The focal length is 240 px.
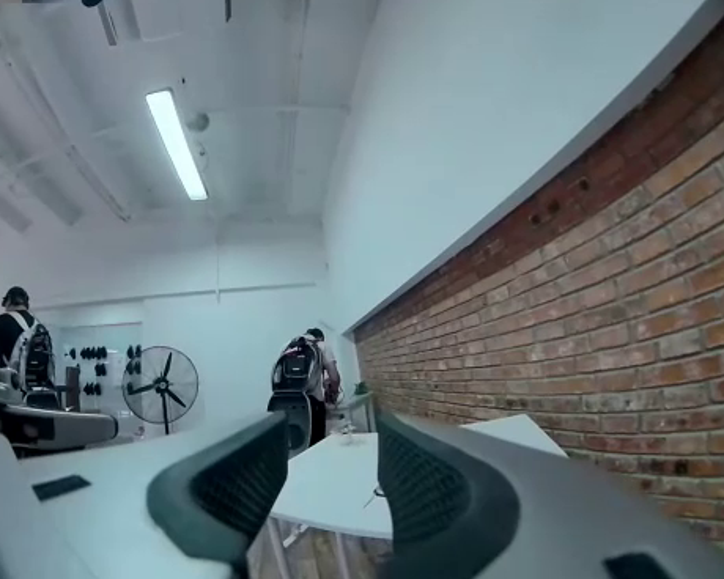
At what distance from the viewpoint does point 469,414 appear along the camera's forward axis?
3.286 feet

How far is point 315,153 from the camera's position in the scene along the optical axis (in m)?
2.246

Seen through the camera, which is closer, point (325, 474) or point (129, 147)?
point (325, 474)

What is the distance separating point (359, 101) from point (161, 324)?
313.1cm

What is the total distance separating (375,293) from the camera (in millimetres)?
1677

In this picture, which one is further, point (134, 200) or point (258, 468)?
point (134, 200)

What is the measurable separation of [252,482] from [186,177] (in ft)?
8.479

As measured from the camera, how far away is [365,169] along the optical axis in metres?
1.622

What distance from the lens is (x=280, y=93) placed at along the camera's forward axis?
157.9 centimetres

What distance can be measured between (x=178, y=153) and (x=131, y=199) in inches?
66.48

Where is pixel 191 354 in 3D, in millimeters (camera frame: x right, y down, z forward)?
(-1962, 759, 2255)

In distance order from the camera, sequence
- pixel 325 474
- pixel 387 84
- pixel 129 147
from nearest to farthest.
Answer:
1. pixel 325 474
2. pixel 387 84
3. pixel 129 147

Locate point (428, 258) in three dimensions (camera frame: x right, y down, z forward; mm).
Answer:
(304, -139, 1064)

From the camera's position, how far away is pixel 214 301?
2550mm

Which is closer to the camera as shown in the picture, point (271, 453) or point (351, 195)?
point (271, 453)

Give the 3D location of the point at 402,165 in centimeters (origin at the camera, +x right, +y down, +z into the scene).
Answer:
(22.1, -64.9, 117.7)

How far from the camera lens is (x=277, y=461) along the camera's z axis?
3.27 inches

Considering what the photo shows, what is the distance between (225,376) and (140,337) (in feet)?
4.192

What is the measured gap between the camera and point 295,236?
125.04 inches

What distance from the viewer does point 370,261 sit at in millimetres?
1721

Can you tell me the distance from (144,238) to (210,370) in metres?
2.127

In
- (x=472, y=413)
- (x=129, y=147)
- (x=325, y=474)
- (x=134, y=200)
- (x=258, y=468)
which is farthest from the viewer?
(x=134, y=200)

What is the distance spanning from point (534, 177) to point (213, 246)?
129.94 inches
